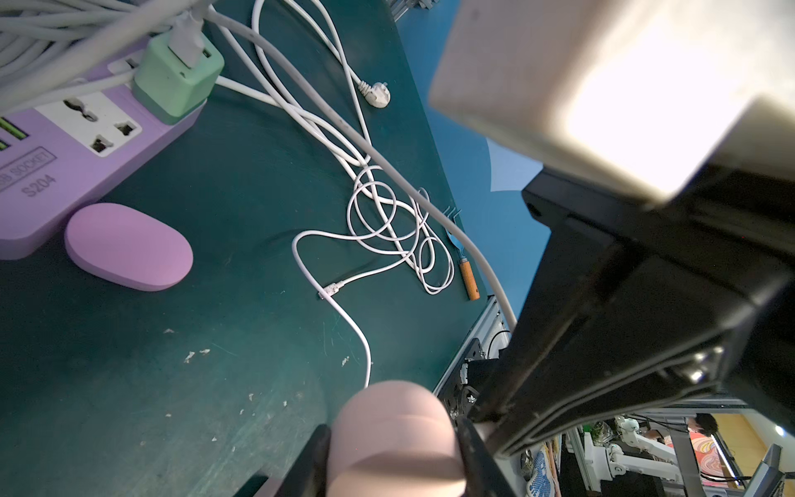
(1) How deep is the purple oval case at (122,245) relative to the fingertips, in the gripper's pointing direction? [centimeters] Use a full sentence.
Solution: The forward offset of the purple oval case at (122,245) from the gripper's fingertips along the tool axis is 8.8 cm.
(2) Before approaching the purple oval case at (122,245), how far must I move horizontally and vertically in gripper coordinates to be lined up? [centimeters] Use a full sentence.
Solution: It's 15.6 cm left and 2.8 cm up in the gripper's frame.
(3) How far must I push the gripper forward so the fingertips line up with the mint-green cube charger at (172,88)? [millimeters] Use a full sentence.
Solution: To be level with the mint-green cube charger at (172,88), the gripper must still advance 135 mm.
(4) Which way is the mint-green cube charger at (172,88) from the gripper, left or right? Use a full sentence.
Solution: In this image, the mint-green cube charger at (172,88) sits on the gripper's left.
